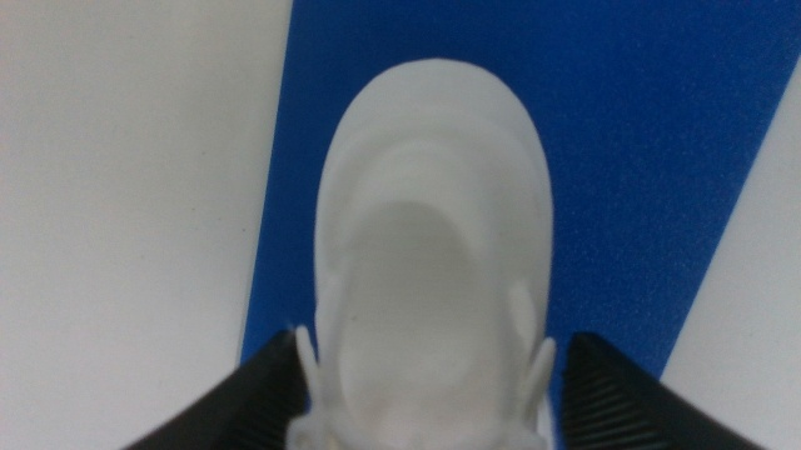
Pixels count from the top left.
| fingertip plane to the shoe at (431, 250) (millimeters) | 27 |
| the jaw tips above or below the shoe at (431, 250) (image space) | below |
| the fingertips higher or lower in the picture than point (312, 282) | lower |
